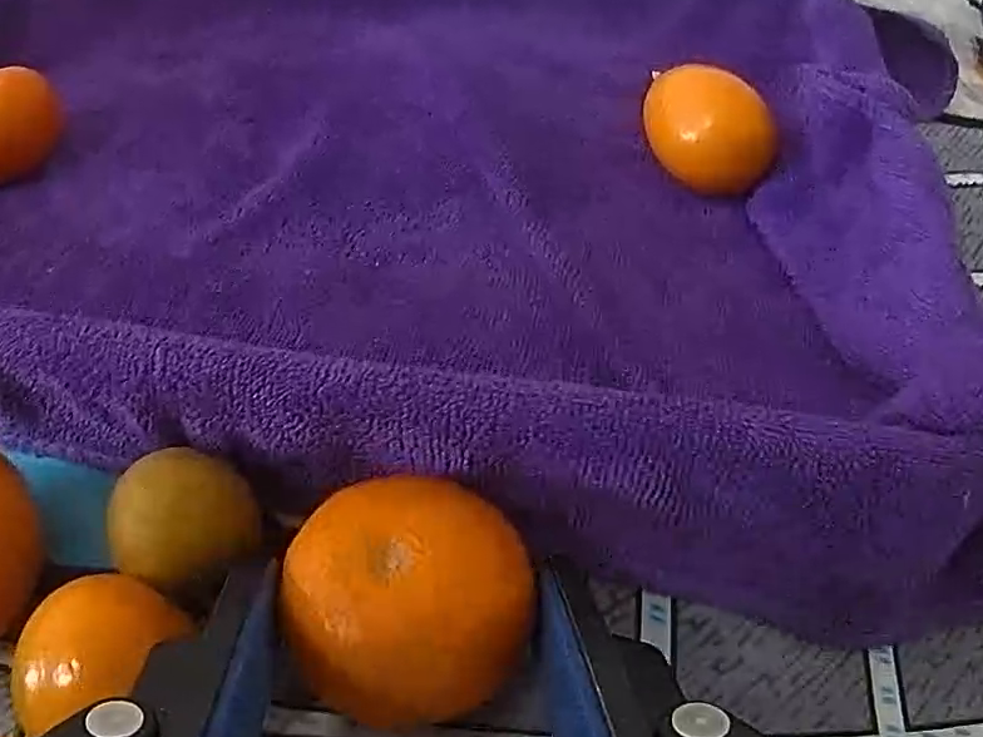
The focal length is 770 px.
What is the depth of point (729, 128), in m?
0.165
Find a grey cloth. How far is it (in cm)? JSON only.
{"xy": [967, 678], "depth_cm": 10.4}
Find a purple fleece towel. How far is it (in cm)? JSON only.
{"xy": [393, 241], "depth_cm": 18.0}
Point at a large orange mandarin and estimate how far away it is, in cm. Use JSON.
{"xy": [408, 598], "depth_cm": 10.0}
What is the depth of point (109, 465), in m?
0.147
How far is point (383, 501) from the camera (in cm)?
10.9
